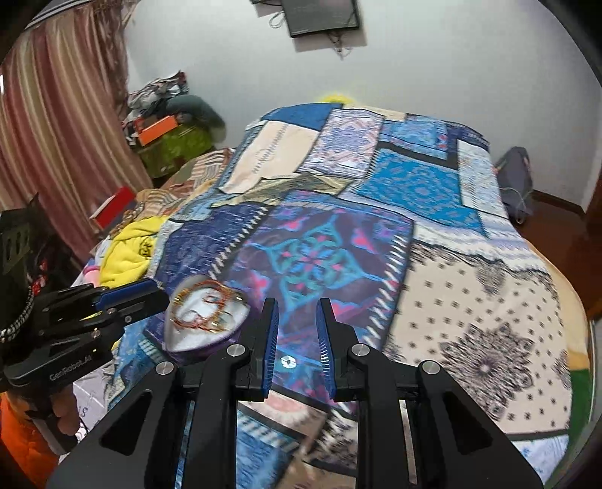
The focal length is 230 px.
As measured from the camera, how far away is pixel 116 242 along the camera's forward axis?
0.49 m

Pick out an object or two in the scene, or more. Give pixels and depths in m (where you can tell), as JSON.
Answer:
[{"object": "bedspread", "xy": [470, 281], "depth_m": 0.200}, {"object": "curtain", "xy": [57, 131]}, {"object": "grey bag", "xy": [517, 177]}, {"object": "box", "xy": [180, 338], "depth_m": 0.198}, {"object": "small ring", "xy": [288, 362]}]

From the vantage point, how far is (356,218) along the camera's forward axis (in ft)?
0.97

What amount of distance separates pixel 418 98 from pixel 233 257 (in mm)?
1354

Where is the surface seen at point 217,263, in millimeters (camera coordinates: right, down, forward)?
(-98, 19, 291)

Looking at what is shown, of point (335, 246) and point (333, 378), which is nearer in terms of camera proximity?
point (333, 378)

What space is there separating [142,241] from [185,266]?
303 mm

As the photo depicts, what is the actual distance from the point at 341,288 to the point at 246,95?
1597 mm

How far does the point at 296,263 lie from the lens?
0.27 meters

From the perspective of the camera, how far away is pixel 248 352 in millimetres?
76

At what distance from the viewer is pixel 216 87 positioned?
132.6 cm

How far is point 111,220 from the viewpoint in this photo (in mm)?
954

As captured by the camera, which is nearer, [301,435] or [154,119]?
[301,435]

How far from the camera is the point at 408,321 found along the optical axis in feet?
0.68

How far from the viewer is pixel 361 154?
1.759ft

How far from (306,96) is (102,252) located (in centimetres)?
138.8

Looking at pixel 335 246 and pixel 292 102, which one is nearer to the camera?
pixel 335 246

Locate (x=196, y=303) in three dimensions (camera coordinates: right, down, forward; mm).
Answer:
(-106, 60, 236)
